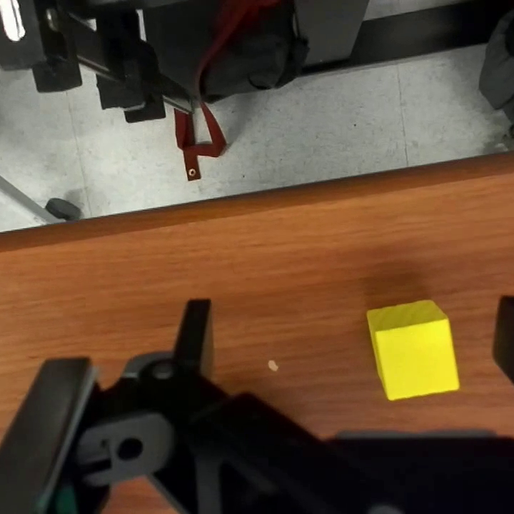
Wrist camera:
<question>Before I do anything, I need to know how wide the yellow cube at (418, 358) is.</question>
<answer>3.1 centimetres</answer>
<question>Let me know the depth of the reddish-brown table at (276, 265).</question>
<answer>23.7 centimetres</answer>
